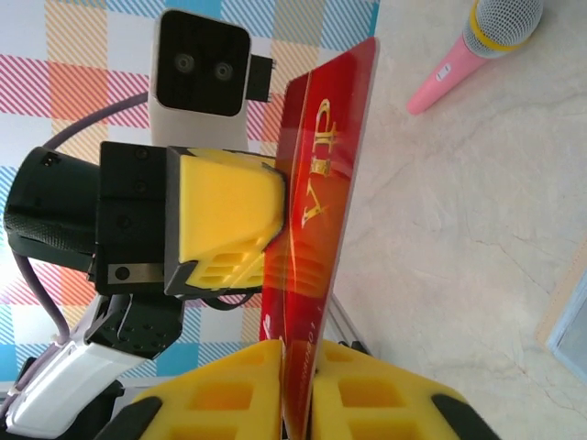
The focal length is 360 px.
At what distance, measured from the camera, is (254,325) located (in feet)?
2.537

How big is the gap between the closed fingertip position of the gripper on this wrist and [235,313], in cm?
69.1

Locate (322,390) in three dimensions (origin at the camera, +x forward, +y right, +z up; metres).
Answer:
(0.065, 0.006, -0.030)

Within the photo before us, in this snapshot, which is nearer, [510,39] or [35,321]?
[510,39]

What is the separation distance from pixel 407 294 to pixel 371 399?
402mm

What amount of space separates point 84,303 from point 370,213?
1.806ft

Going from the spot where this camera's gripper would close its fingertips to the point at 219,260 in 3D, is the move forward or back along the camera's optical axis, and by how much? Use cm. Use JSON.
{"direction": "forward", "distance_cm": 2.4}

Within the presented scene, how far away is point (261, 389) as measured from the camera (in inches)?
2.58

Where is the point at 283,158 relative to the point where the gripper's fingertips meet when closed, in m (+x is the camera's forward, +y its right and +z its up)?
(0.010, -0.003, 0.053)

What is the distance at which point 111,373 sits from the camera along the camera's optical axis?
12.09 inches

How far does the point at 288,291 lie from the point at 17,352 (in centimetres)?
83.4

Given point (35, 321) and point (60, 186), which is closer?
point (60, 186)

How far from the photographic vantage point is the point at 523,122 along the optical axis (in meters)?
0.294

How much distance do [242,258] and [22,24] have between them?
0.643 meters

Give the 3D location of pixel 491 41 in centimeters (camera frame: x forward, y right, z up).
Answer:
(28.5, 16.2, 14.4)

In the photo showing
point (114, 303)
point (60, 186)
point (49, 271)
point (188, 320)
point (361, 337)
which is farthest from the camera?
point (188, 320)

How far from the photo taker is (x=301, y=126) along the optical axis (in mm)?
91

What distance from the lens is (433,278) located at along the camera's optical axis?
0.399 m

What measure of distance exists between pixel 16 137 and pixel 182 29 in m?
0.576

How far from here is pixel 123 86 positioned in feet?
1.928

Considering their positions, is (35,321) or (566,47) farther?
(35,321)

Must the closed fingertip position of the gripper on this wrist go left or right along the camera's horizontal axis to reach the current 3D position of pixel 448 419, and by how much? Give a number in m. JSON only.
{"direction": "right", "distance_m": 0.023}

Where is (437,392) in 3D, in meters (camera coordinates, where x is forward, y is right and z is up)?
(0.063, 0.026, -0.030)

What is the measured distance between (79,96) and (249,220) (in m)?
0.611

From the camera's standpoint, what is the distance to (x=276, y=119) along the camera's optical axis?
25.79 inches

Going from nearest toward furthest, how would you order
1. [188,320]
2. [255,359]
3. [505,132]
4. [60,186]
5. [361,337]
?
1. [255,359]
2. [60,186]
3. [505,132]
4. [361,337]
5. [188,320]

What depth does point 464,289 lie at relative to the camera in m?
0.349
